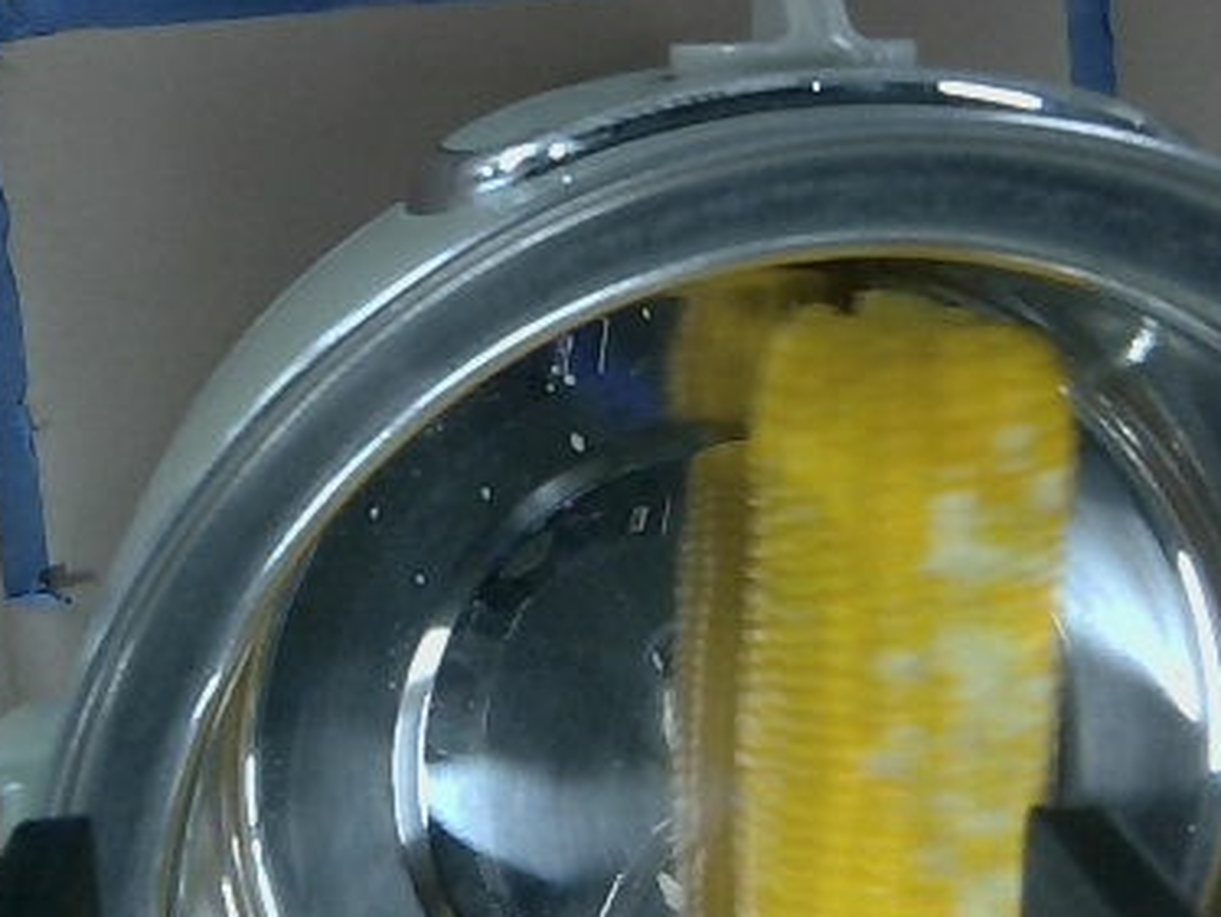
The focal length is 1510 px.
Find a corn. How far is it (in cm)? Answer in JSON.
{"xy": [866, 628], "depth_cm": 22.8}
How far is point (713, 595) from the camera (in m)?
0.259
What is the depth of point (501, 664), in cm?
29.0
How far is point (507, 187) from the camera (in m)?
0.209
